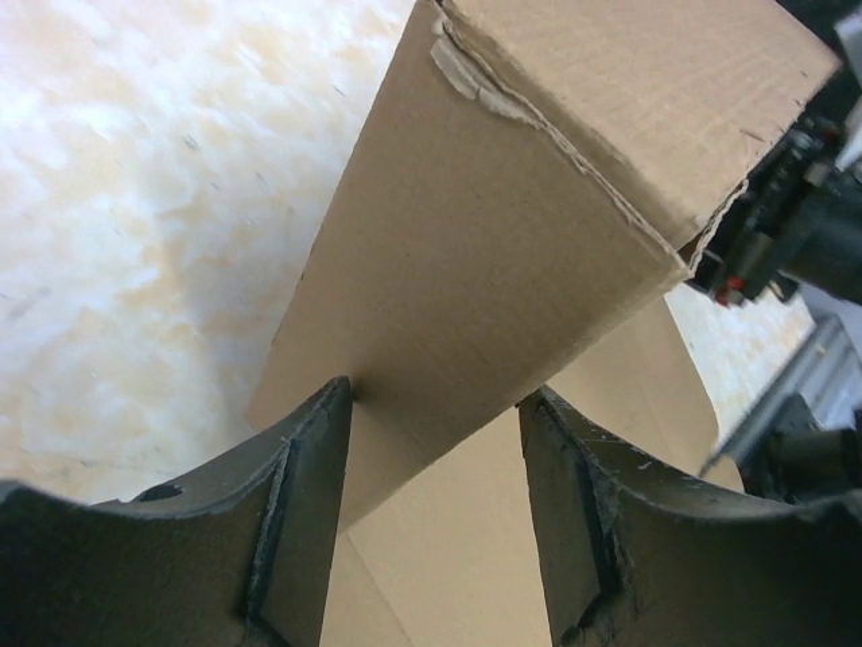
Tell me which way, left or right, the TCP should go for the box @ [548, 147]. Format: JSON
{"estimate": "right"}

